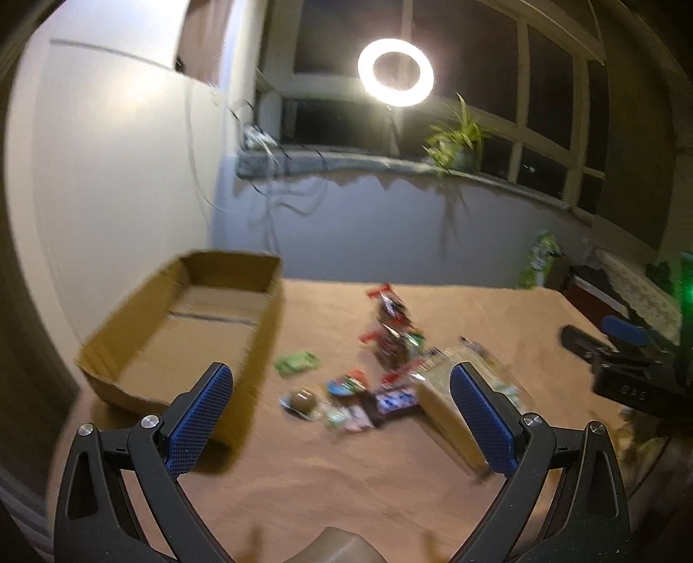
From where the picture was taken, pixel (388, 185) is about 29.2 inches away.
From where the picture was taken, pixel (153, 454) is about 1.9 inches away.
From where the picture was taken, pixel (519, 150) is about 53.4 inches away.
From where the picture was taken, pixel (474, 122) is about 27.8 inches away.
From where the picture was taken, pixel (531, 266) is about 33.9 inches away.
